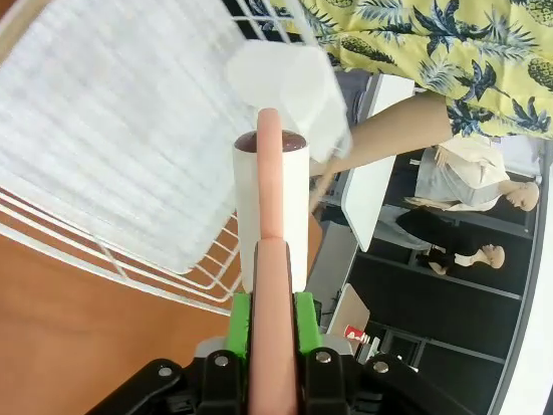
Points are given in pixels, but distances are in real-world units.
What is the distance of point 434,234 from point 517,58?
2.434 m

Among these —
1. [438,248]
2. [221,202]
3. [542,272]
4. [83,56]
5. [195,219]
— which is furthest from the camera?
[542,272]

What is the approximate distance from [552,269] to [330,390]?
5230 millimetres

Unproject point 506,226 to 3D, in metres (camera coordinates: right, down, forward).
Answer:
(3.107, 0.236, 4.244)

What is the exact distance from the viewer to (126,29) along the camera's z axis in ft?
1.211

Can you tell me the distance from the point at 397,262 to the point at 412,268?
0.224m

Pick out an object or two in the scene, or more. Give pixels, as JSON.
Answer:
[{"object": "rack", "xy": [117, 263]}]

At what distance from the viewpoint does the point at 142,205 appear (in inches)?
18.32

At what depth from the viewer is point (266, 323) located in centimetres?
12.6

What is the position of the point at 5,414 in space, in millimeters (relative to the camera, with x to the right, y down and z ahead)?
(-331, 251, 302)

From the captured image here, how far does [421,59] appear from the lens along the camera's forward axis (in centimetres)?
49.3

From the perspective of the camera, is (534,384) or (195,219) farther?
(534,384)

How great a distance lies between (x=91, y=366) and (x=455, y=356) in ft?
15.337

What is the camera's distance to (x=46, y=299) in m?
0.356

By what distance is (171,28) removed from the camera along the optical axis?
16.58 inches

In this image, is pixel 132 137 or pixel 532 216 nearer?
pixel 132 137

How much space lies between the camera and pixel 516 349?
3.651 metres

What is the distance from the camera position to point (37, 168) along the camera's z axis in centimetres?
32.1
